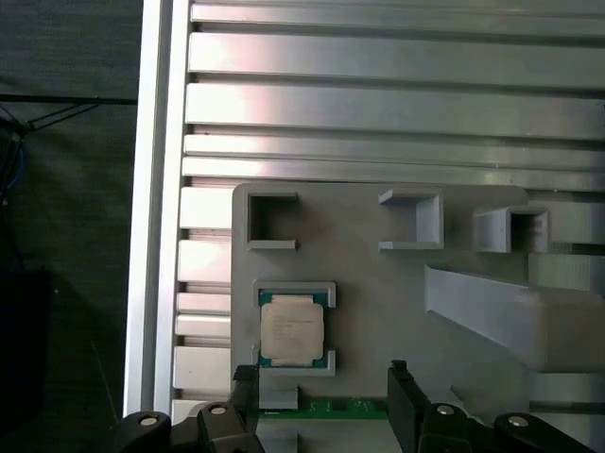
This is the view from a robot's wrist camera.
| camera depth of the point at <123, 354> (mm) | 1126 |
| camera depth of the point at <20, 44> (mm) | 1180 |
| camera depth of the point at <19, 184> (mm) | 1157 |
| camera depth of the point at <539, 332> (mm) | 134 |
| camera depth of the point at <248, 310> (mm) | 272 |
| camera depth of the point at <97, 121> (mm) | 1166 |
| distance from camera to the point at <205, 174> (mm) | 284 |
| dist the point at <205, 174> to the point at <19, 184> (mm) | 1191 |
